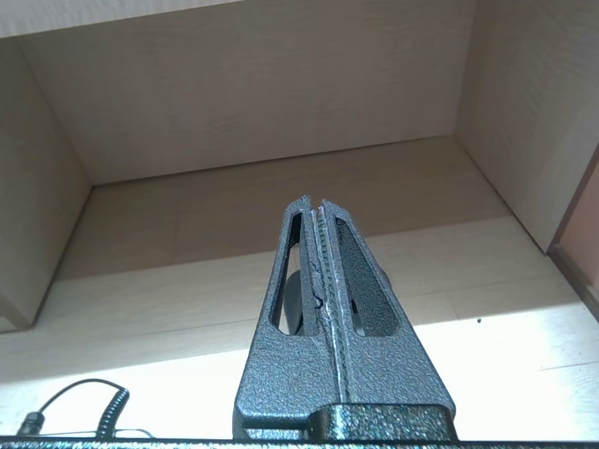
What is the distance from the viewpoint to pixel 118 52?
1.011 metres

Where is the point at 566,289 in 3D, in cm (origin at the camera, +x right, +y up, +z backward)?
(54.7, -13.4, -84.1)

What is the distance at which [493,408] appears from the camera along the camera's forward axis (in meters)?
0.689

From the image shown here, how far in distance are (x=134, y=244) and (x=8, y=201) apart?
0.991ft

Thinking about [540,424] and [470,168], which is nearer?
[540,424]

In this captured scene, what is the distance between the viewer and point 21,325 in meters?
0.879

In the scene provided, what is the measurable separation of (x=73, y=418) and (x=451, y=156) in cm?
113.0

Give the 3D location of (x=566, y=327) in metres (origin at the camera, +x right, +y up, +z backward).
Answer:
(0.511, -0.196, -0.782)

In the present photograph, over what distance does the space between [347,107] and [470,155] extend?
15.01 inches

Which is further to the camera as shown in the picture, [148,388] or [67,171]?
[67,171]

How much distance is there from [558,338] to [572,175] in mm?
310

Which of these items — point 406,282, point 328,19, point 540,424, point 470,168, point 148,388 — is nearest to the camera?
point 540,424

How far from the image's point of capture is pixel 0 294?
80.6 cm

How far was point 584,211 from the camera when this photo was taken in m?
0.786

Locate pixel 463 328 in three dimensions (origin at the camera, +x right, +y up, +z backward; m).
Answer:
(0.322, -0.205, -0.800)

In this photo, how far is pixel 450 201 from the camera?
3.486 ft

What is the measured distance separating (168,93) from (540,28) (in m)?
0.886

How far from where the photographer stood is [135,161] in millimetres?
1220

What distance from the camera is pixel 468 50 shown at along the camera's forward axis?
1104mm

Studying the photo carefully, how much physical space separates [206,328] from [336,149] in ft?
2.248

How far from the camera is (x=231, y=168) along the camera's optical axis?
4.135 ft

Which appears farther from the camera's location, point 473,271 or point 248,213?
point 248,213

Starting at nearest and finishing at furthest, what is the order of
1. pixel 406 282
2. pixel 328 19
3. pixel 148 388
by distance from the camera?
1. pixel 148 388
2. pixel 406 282
3. pixel 328 19
